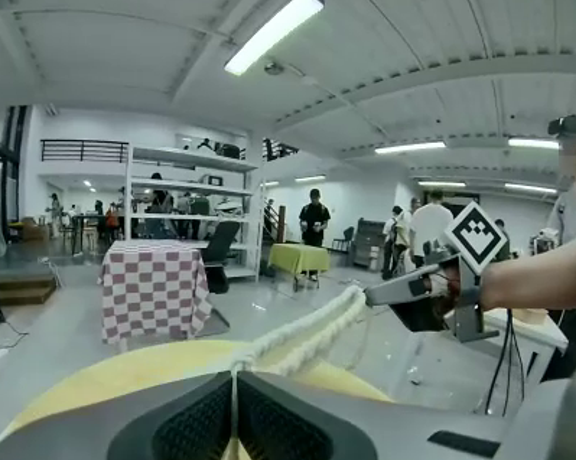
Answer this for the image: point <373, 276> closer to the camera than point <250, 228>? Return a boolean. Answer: false
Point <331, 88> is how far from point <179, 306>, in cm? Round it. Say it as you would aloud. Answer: three hundred thirty-five centimetres
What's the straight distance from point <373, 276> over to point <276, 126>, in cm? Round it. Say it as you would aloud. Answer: three hundred ninety-nine centimetres
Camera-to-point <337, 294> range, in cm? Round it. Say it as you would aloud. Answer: three hundred forty-five centimetres
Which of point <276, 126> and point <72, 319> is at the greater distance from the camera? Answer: point <276, 126>
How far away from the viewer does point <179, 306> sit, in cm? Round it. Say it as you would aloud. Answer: one hundred thirty centimetres
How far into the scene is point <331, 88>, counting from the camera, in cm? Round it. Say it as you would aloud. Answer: three hundred centimetres
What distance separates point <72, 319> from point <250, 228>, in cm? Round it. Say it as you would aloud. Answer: three hundred centimetres
